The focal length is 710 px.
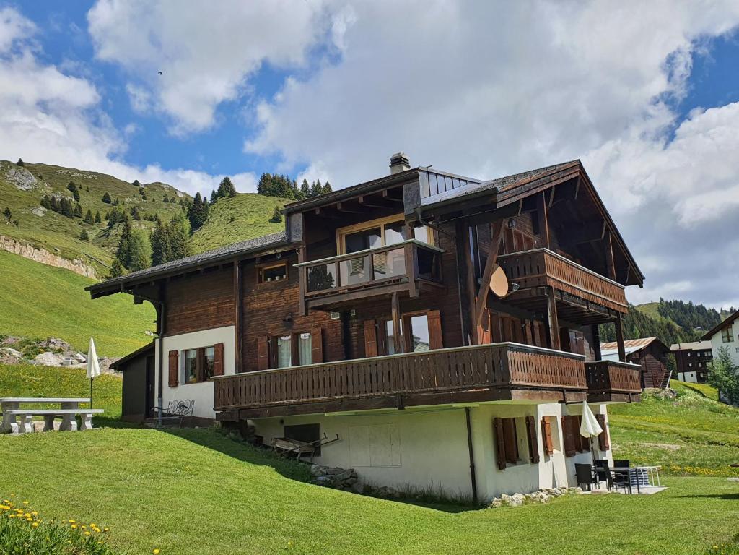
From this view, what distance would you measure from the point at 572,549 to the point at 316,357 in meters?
12.6

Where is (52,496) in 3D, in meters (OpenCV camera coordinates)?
(-5.24, 3.62, 11.71)

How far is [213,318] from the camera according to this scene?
993 inches

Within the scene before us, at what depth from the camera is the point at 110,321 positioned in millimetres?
62562

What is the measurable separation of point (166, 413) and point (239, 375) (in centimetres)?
526

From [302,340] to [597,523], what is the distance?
480 inches

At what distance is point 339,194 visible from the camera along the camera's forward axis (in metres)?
21.1

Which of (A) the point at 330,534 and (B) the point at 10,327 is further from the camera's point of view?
(B) the point at 10,327

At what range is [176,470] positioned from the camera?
15.3m

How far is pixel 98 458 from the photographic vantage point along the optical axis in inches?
591

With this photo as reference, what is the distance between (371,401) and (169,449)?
5.20 meters

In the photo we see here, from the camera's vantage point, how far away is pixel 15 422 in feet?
54.2

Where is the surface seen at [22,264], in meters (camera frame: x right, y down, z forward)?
(-33.49, -1.22, 68.50)

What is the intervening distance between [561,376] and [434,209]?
18.9 feet

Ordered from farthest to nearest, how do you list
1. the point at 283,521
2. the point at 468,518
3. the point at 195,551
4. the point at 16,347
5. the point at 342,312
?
the point at 16,347
the point at 342,312
the point at 468,518
the point at 283,521
the point at 195,551

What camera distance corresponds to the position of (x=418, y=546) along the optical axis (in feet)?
39.1

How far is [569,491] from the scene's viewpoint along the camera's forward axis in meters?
22.0

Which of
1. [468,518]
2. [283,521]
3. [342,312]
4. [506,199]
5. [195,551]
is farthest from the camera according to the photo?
[342,312]

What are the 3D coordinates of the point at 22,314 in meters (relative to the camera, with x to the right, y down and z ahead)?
(-26.00, 2.78, 53.06)

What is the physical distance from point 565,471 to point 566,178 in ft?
31.2

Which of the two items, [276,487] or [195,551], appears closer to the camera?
[195,551]

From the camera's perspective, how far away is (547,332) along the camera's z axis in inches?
973
